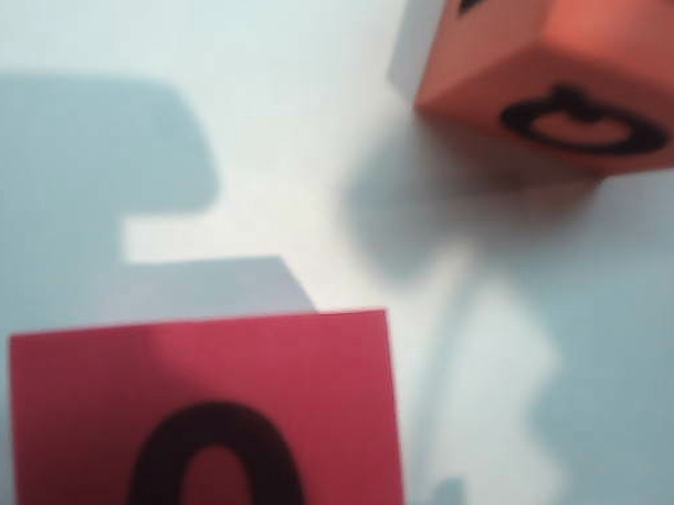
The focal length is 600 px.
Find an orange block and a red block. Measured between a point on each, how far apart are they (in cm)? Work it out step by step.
Orange block: pixel (565, 55), depth ~ 9.0 cm
Red block: pixel (217, 454), depth ~ 7.6 cm
Difference across the image ~ 7.5 cm
Depth difference = 9.0 - 7.6 = 1.4 cm
Total distance = sqrt(difference across the image**2 + depth difference**2) = sqrt(7.5**2 + 1.4**2) = 7.6 cm
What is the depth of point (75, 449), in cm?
7.4
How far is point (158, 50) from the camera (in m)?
0.13
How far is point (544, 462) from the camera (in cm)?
14.7
